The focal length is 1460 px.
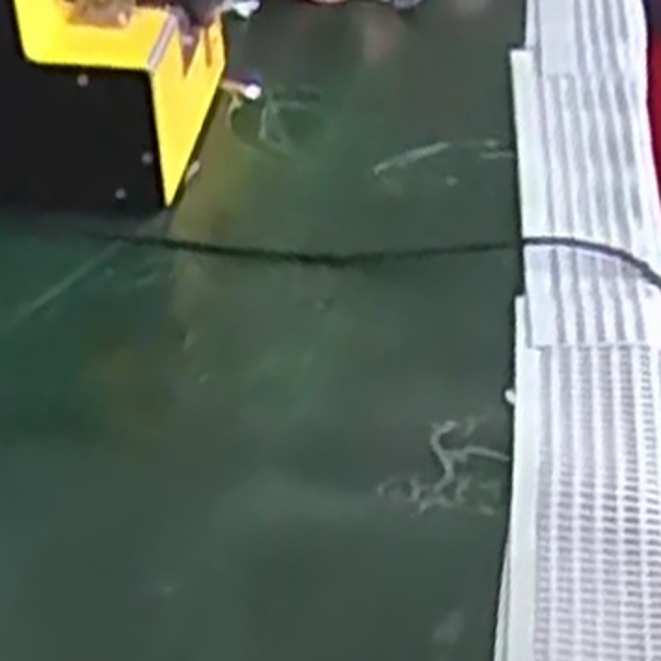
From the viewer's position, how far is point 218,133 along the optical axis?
0.716m

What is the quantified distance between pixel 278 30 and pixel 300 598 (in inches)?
15.69

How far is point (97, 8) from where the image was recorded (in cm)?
66.5

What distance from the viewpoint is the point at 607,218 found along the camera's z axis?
0.677 metres

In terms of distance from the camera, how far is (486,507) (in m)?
0.524

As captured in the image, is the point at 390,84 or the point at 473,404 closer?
the point at 473,404

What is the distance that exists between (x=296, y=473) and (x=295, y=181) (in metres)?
0.185

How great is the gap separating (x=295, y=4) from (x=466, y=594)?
43.9cm

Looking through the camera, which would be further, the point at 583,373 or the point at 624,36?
the point at 624,36

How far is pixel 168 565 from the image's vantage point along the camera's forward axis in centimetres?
52.4

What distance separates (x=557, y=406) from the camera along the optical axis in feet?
1.868

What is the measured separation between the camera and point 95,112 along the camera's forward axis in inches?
25.28

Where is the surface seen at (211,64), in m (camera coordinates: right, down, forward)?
(-0.057, -0.128, 0.707)

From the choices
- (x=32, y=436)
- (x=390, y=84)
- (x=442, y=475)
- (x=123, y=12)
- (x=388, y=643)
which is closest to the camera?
(x=388, y=643)

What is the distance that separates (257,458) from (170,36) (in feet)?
0.680

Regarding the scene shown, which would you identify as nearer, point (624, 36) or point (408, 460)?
point (408, 460)

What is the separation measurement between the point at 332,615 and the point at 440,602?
0.037 metres

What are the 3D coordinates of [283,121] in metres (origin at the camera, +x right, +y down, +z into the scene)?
(-0.023, -0.103, 0.724)

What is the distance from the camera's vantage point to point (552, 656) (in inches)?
20.22

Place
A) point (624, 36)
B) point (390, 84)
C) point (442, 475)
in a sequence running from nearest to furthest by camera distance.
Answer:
1. point (442, 475)
2. point (624, 36)
3. point (390, 84)

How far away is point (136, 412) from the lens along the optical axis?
60.5 centimetres

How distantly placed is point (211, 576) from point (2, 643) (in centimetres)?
7.6

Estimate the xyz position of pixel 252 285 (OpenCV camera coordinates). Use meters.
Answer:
(-0.034, -0.019, 0.640)
